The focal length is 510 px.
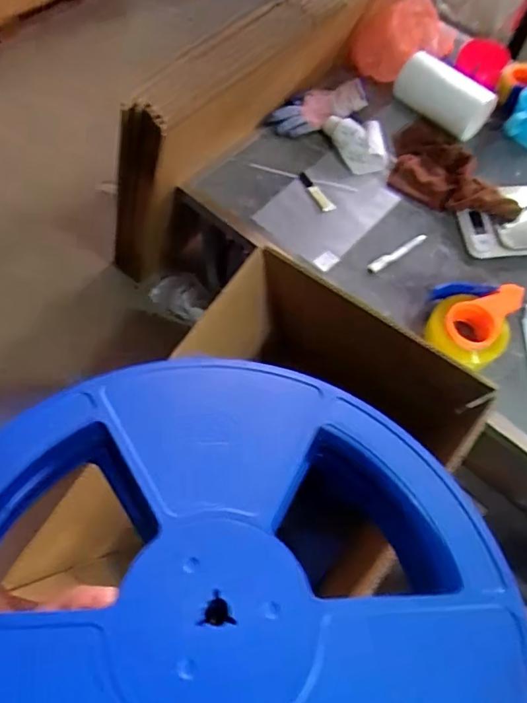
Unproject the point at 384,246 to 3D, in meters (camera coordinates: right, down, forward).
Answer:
(0.218, -0.191, 0.924)

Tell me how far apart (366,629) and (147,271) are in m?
1.091

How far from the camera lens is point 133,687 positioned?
0.234 metres

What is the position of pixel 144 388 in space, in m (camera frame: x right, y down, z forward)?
(-0.081, 0.025, 0.347)

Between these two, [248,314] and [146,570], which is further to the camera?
[248,314]

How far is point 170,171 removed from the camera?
91.4 centimetres

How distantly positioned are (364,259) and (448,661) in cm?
74.1

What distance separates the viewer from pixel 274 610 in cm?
26.4

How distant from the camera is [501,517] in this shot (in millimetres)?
1083

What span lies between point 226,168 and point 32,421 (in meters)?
0.789

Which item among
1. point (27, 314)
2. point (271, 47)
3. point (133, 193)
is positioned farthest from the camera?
point (27, 314)

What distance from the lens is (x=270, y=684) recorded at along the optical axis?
0.795 feet

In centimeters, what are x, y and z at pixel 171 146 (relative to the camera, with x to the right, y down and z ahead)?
(-15.1, -33.6, 83.7)

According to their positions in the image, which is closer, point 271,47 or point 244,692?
point 244,692

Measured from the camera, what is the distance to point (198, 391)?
350mm

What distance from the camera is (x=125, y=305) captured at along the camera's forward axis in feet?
4.579

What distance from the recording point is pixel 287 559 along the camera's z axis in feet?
0.915

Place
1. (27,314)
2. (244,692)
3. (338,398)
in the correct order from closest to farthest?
(244,692) < (338,398) < (27,314)

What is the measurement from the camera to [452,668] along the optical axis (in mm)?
250

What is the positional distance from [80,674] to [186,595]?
0.189 ft

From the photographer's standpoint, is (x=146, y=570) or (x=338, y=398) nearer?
(x=146, y=570)

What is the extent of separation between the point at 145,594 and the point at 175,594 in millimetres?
15

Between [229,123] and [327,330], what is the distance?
1.427ft
